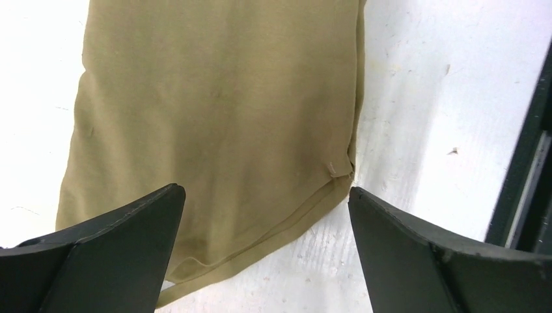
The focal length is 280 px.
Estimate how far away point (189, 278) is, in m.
0.18
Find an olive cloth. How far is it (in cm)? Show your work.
Pixel: (219, 101)
Edge pixels: (70, 151), (354, 154)
Span in the image = sqrt((354 - 70)^2 + (154 - 151)^2) = 284 px
Real span ≈ 16.6 cm
Distance = focal length * real span / span in the image = 280 * 16.6 / 284 = 16.4 cm
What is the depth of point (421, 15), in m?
0.17
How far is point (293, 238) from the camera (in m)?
0.18
